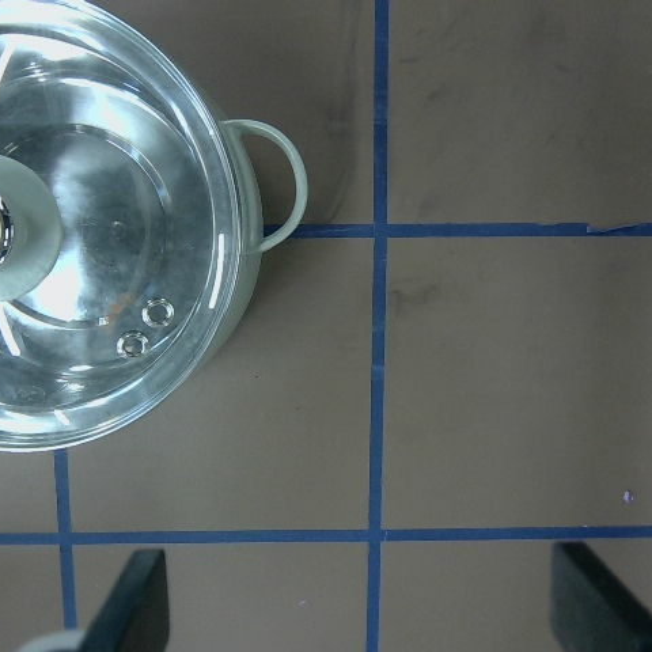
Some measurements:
how much do i slide the jaws over and up or down so they're lined up on the lid @ (55, 220)
[m]
The move is 0.132 m to the left and 0.095 m up.
After a 0.07 m push forward along its pointing axis, is the end effector still shy of the lid @ (55, 220)? Return a boolean.
true
